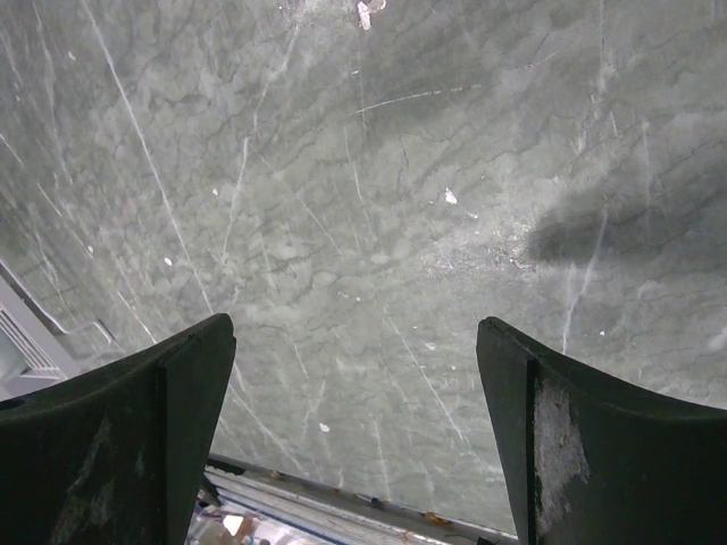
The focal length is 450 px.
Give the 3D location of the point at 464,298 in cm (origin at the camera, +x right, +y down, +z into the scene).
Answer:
(3.8, 1.2, 18.6)

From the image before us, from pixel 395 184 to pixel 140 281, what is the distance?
264mm

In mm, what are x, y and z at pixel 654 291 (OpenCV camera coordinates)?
(91, 7, 143)

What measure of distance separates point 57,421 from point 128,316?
1.275ft

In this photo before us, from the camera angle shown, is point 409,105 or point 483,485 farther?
point 483,485

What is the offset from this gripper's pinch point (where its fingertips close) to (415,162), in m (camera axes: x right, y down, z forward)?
(0.019, -0.056, 0.014)

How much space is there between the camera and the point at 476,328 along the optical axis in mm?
192

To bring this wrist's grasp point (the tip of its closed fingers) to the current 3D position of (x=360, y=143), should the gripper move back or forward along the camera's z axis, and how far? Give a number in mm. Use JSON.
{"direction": "forward", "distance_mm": 23}

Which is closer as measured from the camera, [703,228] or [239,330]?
[703,228]

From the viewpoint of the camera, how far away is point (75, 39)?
9.03 inches

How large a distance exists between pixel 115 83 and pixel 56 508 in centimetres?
23.1

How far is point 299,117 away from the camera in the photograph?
0.593 feet

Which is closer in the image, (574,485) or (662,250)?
(574,485)

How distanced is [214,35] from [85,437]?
166mm

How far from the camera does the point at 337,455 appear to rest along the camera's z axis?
13.11 inches

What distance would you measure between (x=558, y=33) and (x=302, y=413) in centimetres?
28.4

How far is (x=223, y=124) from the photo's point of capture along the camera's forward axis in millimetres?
206

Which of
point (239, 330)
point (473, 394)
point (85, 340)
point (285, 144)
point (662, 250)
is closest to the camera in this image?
point (662, 250)

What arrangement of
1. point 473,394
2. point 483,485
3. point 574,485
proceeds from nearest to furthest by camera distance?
point 574,485, point 473,394, point 483,485

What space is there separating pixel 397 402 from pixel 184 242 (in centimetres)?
16.4

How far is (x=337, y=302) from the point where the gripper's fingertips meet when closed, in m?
0.084

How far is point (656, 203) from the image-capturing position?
5.09 inches

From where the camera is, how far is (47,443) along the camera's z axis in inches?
2.40

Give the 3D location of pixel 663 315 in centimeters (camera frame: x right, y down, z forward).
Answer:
(9.6, 1.5, 14.6)

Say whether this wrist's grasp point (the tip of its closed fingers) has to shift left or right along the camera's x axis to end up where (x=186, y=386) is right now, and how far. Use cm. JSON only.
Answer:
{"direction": "left", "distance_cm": 4.2}

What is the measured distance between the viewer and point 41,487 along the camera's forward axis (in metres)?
0.061

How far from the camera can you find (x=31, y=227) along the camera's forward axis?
16.39 inches
